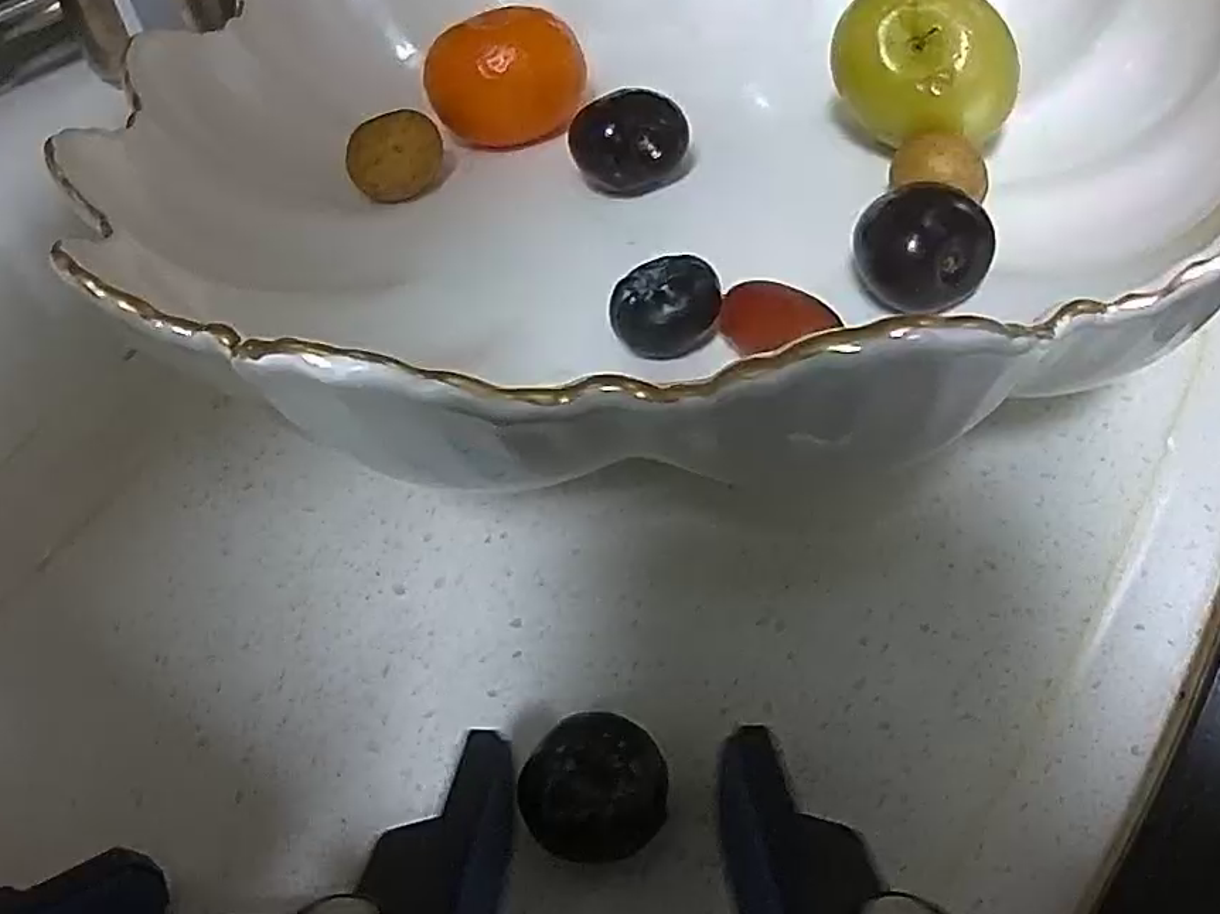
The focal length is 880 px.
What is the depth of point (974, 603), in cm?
14.0
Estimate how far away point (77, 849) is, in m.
0.131
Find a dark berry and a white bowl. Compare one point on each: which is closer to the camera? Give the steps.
Dark berry: at (590, 787), depth: about 11.8 cm
White bowl: at (745, 423), depth: about 9.5 cm
Comparison: 9.5 < 11.8
Closer to the camera: white bowl
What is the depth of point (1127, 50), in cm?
17.6
